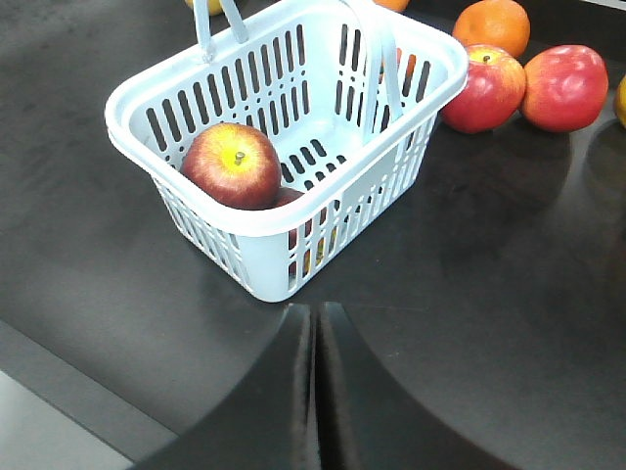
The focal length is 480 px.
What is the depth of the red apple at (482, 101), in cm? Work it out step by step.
True size ≈ 9.1 cm
Edge pixels: (470, 133), (503, 49)
Size in pixels = sqrt((503 - 470)^2 + (133 - 49)^2) = 90 px
Depth = focal length * true size / size in pixels = 480 * 9.1 / 90 = 48.5 cm
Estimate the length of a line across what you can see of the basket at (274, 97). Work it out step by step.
True size ≈ 22.5 cm
Edge pixels: (196, 26), (391, 202)
Size in pixels = sqrt((391 - 196)^2 + (202 - 26)^2) = 263 px
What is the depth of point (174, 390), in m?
0.38
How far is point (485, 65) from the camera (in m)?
0.49
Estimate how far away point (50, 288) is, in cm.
42.9
